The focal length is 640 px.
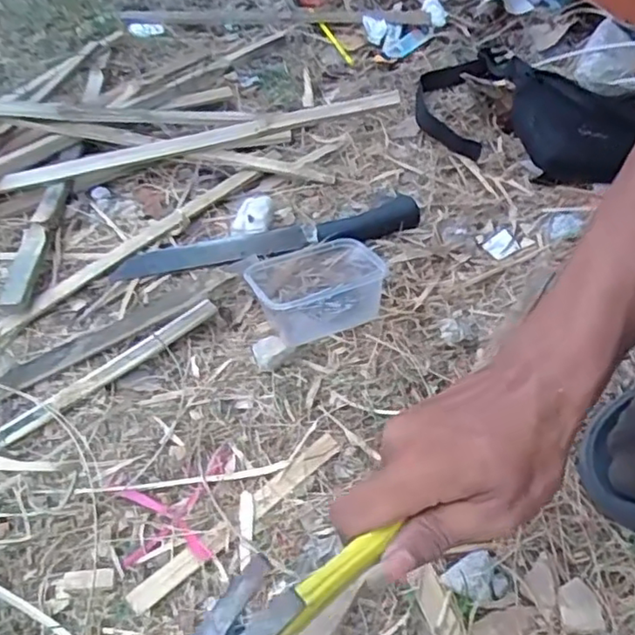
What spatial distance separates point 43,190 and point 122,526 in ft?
1.326

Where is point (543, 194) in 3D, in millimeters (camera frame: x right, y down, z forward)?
(231, -126, 644)

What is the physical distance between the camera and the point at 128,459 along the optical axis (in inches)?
18.76

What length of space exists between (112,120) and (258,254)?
0.261 m

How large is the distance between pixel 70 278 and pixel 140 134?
19.8 cm

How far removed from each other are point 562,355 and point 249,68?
0.664 metres

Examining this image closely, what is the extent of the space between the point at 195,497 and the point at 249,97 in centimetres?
55.0

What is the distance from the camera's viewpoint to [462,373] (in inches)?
19.71

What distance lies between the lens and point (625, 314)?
305 mm

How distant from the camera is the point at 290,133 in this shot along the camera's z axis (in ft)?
2.372

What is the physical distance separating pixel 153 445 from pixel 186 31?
69.1 cm

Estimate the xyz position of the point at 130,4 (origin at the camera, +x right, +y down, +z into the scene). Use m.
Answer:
(-0.296, -0.495, 0.996)

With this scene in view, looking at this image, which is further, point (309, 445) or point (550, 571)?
point (309, 445)

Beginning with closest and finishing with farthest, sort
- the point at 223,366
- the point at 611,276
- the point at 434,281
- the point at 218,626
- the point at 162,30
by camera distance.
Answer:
1. the point at 218,626
2. the point at 611,276
3. the point at 223,366
4. the point at 434,281
5. the point at 162,30

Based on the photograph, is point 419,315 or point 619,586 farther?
point 419,315

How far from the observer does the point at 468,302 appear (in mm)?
560

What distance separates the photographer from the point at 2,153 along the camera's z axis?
0.688m

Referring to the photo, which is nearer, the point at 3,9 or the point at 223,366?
the point at 223,366

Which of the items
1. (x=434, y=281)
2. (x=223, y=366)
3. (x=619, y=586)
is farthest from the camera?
(x=434, y=281)

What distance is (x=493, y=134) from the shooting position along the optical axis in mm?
709

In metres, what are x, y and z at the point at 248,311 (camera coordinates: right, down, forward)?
(-0.061, -0.005, 0.558)

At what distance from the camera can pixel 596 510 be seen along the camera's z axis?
41.9 cm

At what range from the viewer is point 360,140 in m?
0.723
